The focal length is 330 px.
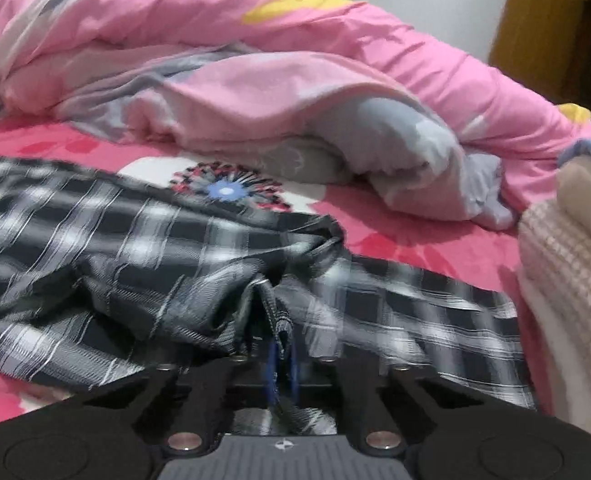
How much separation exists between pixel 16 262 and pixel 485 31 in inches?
100.16

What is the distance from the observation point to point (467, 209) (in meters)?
0.381

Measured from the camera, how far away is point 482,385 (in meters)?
0.208

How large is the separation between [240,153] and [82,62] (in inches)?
11.17

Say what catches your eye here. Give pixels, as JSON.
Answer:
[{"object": "wooden door", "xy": [569, 32]}]

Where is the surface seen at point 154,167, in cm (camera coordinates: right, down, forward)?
(-16.3, -8.6, 36.8)

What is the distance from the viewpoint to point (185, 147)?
407 millimetres

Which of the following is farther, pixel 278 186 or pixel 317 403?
pixel 278 186

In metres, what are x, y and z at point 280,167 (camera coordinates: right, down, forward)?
(-0.017, -0.087, 0.405)

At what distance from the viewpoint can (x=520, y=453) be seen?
43 millimetres

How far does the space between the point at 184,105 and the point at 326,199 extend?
0.204m

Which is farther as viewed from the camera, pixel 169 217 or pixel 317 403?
pixel 169 217

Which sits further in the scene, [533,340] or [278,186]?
[278,186]

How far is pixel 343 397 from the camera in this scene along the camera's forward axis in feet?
0.248

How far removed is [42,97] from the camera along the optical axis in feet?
1.285

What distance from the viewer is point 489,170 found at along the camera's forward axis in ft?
1.426

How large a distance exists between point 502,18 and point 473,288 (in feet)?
7.030

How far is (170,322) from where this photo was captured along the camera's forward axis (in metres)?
0.150
